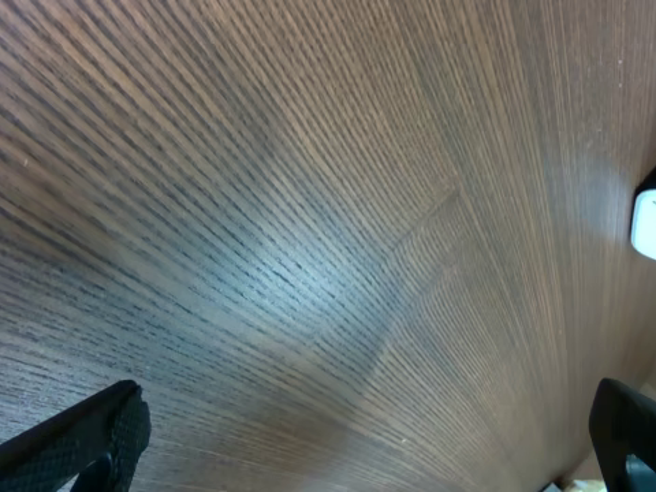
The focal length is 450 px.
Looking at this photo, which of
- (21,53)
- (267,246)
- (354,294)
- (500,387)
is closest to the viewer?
(21,53)

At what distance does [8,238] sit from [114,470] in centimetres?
5.0

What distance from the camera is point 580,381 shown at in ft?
1.514

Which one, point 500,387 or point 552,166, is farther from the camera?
point 500,387

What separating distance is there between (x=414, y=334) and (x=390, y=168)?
91 mm

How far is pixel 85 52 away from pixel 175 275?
0.055 metres

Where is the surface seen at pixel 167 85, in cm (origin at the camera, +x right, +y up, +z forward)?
(-3.4, 3.4, 9.7)

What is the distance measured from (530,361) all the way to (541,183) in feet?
0.578

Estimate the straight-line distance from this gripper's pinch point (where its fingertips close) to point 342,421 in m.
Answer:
0.118

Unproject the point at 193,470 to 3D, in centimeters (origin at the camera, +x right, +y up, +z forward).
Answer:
(-4.7, -7.9, 16.0)

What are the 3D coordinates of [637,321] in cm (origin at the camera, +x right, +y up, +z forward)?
(37.5, -9.2, 50.1)

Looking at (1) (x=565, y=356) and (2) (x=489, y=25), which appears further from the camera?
(1) (x=565, y=356)

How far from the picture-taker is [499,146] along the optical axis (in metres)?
0.174

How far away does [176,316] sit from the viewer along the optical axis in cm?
12.6

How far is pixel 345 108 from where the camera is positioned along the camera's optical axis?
0.407 ft

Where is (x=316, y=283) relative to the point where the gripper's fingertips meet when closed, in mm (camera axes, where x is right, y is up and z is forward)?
(-12, 21, 56)

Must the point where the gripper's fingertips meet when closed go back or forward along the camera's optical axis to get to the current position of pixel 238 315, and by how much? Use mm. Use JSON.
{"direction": "forward", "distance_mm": 43}

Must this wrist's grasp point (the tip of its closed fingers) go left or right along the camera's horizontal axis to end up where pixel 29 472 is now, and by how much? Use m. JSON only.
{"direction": "left", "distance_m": 0.052}

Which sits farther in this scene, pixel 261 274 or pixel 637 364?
pixel 637 364

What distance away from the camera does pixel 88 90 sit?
9.0cm

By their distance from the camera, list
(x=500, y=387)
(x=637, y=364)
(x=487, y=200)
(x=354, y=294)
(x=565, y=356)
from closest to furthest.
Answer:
(x=354, y=294) → (x=487, y=200) → (x=500, y=387) → (x=565, y=356) → (x=637, y=364)

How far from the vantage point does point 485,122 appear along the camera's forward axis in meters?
0.162

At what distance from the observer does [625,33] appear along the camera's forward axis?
189 mm

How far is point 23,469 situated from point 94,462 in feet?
0.059

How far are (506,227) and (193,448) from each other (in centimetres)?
16.2

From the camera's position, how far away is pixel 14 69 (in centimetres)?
8.2

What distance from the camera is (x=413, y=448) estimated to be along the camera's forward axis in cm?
26.8
